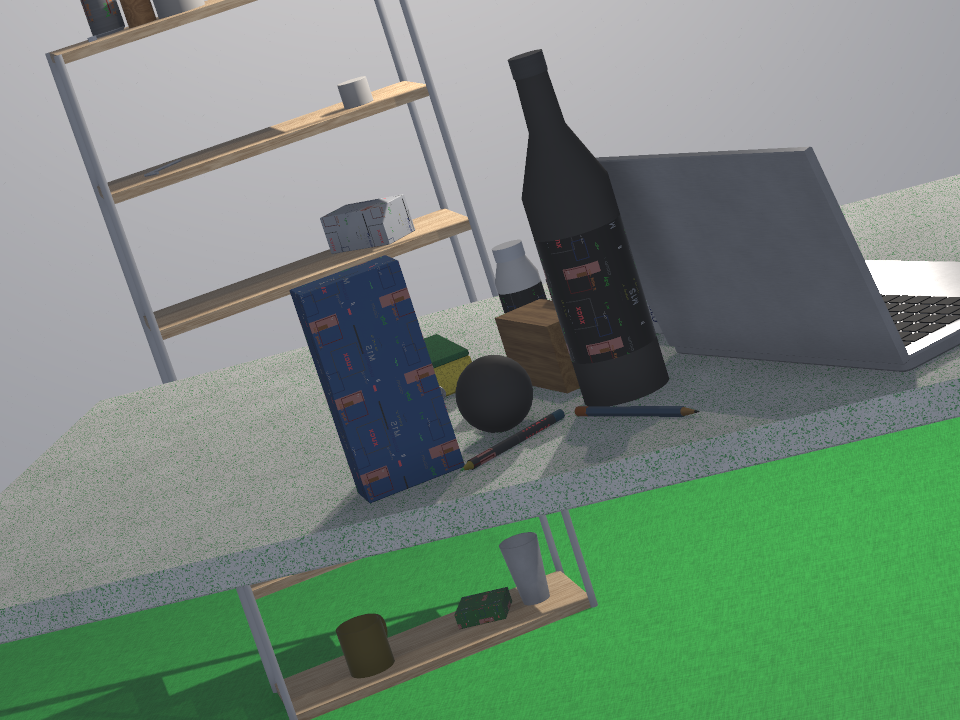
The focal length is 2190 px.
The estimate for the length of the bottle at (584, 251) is 0.30 meters.
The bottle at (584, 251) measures 0.07 meters across.
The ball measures 0.07 meters across.
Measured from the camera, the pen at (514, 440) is 1.82 meters away.
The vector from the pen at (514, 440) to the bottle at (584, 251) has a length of 0.17 meters.
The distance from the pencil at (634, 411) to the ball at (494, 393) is 0.12 meters.
